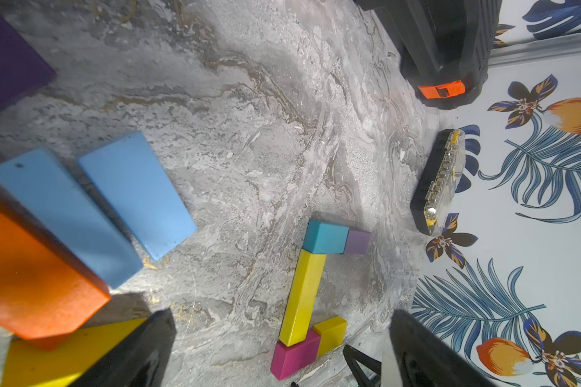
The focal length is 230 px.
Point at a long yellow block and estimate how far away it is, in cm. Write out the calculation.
Pixel: (310, 261)
Endpoints: (290, 346), (313, 254)
Size in the image = √((313 − 290)² + (346 − 254)²) = 95 px
True size ≈ 8.8 cm
Depth = focal length × true size ÷ size in the image = 230 × 8.8 ÷ 95 = 21.3 cm
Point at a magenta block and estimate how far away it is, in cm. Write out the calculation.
Pixel: (294, 357)
Endpoints: (271, 365), (320, 337)
Size in the image = √((320 − 271)² + (365 − 337)²) = 56 px
True size ≈ 6.2 cm
Depth = focal length × true size ÷ size in the image = 230 × 6.2 ÷ 56 = 25.5 cm
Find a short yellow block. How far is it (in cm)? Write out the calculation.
Pixel: (331, 328)
Endpoints: (325, 321), (335, 347)
Size in the image = √((335 − 325)² + (347 − 321)²) = 28 px
True size ≈ 3.7 cm
Depth = focal length × true size ÷ size in the image = 230 × 3.7 ÷ 28 = 30.4 cm
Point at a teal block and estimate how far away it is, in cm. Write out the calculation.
Pixel: (326, 235)
Endpoints: (322, 253), (329, 223)
Size in the image = √((329 − 322)² + (253 − 223)²) = 31 px
True size ≈ 3.1 cm
Depth = focal length × true size ÷ size in the image = 230 × 3.1 ÷ 31 = 23.0 cm
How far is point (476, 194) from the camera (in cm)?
58.9
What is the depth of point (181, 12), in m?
0.127
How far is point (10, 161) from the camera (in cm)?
7.5
